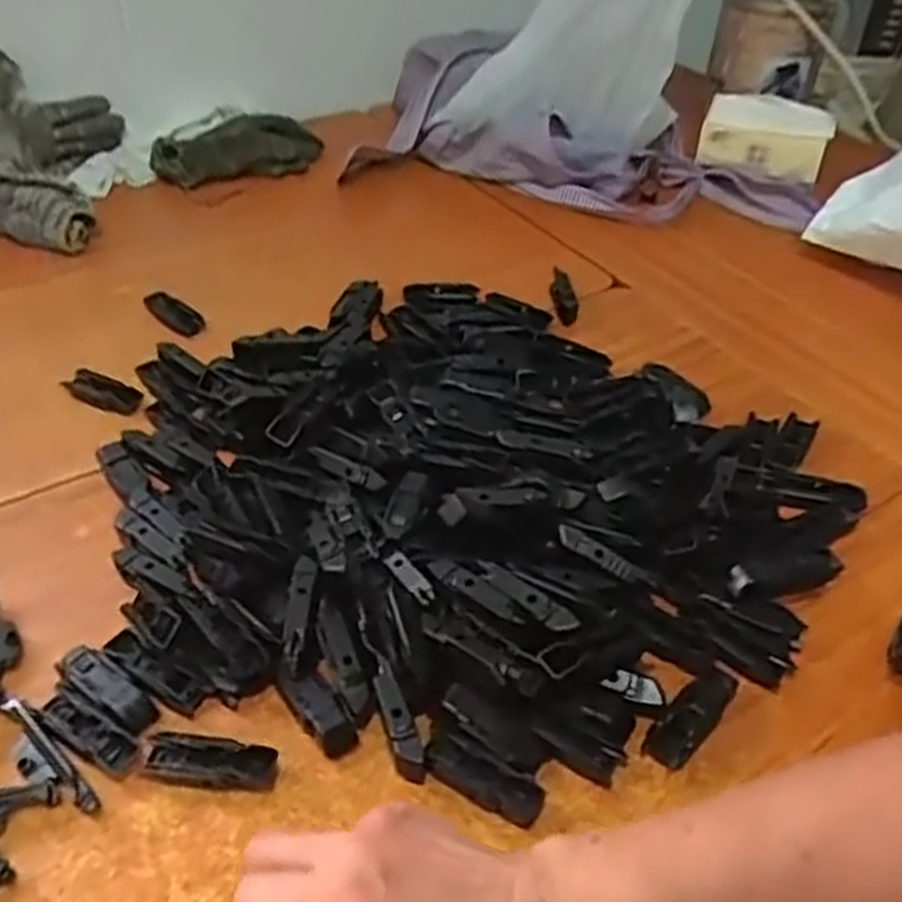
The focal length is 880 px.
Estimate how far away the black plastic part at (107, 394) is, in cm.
65.7
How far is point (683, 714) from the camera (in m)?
0.461
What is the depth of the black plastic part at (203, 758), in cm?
44.3
